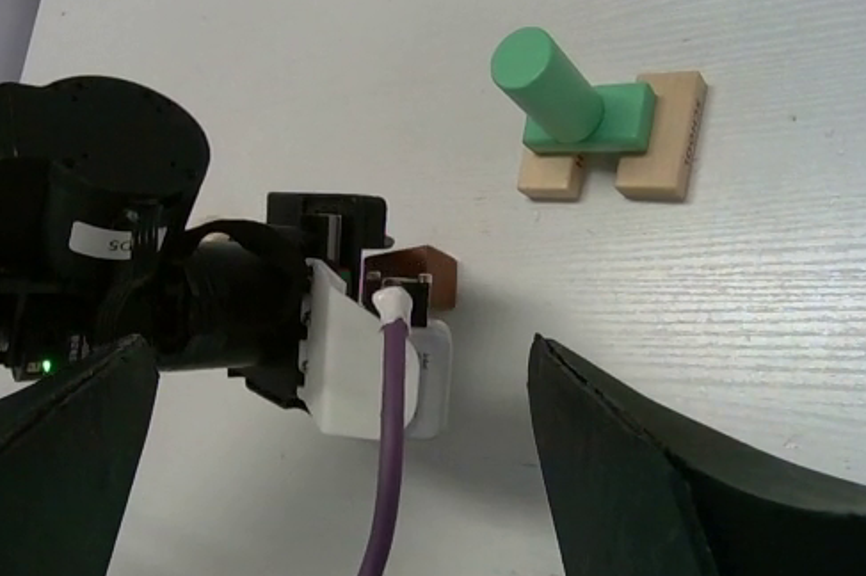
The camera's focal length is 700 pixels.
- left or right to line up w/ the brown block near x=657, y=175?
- right
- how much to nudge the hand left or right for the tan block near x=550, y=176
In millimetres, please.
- right: 97mm
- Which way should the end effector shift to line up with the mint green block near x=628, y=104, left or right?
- right
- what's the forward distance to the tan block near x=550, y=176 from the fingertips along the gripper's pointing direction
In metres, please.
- approximately 0.184m
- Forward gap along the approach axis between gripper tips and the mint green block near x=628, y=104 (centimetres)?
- approximately 18.6cm
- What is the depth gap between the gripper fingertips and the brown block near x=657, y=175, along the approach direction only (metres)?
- approximately 0.159m
